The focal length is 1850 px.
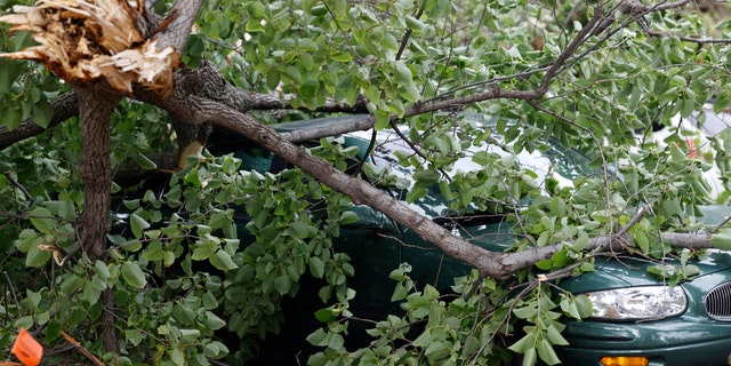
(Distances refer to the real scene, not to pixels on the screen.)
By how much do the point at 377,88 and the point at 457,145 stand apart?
4.34 ft

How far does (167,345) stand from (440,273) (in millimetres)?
1705

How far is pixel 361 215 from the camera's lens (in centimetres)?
887

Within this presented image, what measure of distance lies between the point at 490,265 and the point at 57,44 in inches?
87.1

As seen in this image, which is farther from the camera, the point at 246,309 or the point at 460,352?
the point at 246,309

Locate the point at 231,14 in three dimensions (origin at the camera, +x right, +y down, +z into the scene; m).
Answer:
(-0.50, -0.62, 6.84)

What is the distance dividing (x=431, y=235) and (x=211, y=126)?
3240 millimetres

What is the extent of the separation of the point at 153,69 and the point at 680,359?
266 centimetres

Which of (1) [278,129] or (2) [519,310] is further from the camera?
(1) [278,129]

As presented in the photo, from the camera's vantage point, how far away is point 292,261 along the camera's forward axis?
27.2 feet

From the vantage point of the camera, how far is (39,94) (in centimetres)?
647

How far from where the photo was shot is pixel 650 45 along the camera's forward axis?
8386 mm

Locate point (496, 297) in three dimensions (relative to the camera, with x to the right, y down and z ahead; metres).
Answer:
(0.51, 0.45, 7.26)

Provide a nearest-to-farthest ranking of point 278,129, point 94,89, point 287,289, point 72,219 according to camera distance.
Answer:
1. point 94,89
2. point 72,219
3. point 287,289
4. point 278,129

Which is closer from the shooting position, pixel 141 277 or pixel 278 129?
pixel 141 277

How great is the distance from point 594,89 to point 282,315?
75.7 inches

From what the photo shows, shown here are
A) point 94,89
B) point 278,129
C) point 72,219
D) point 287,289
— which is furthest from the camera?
point 278,129

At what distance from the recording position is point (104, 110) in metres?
6.31

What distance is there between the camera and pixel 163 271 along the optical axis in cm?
897

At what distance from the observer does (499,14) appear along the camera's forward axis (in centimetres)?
995

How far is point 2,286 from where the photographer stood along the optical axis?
28.6 feet

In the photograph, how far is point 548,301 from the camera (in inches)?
260

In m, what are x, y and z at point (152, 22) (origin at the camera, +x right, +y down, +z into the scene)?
(-0.71, -0.53, 6.17)
